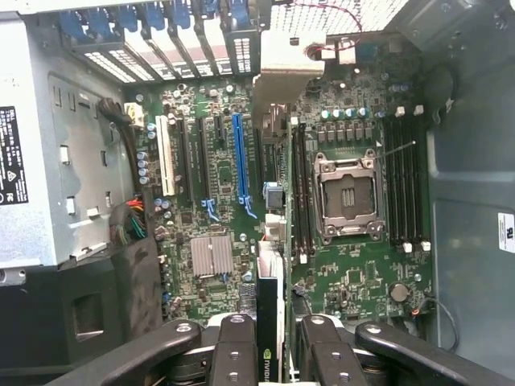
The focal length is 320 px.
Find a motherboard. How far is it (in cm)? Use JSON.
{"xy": [215, 172], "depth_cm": 35.3}
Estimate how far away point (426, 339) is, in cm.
37.3
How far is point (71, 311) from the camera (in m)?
0.219
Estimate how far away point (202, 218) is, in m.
0.355
